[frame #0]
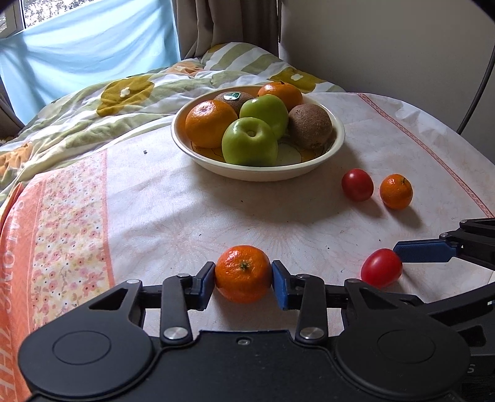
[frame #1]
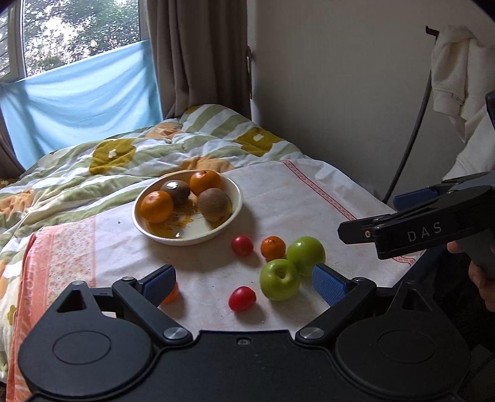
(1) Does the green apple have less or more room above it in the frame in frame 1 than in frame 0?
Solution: more
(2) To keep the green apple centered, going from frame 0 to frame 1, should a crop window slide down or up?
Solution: down
